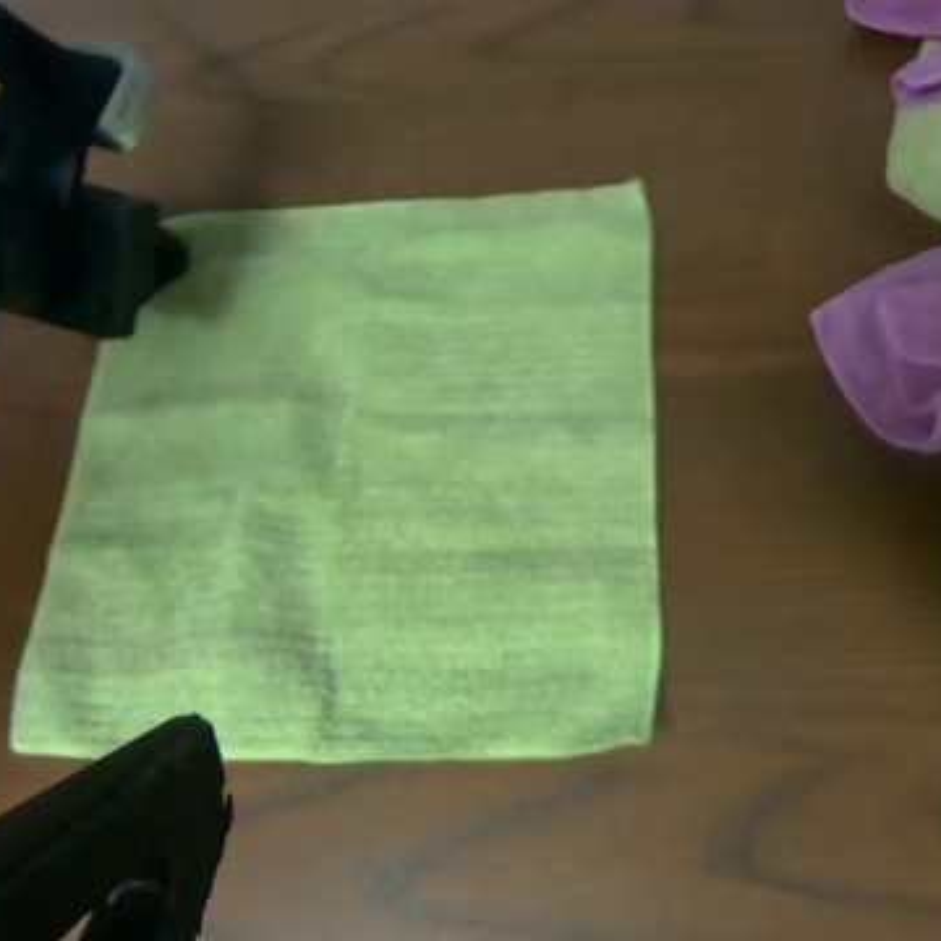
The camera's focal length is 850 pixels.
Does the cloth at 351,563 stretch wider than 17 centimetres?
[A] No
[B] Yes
B

